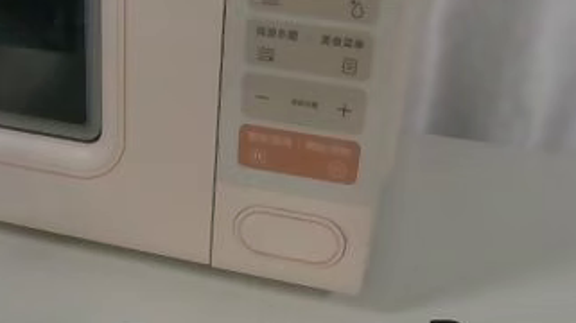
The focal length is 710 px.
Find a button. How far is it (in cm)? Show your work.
Pixel: (288, 235)
Edges: (236, 227), (346, 245)
Apparent size = √((346 − 236)² + (245 − 227)²) = 111 px
Actual size ≈ 5.6 cm
Distance = focal length × actual size / apparent size = 710 × 5.6 / 111 = 35.8 cm
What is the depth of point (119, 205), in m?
0.378
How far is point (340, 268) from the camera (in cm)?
36.0
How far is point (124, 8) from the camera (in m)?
0.337
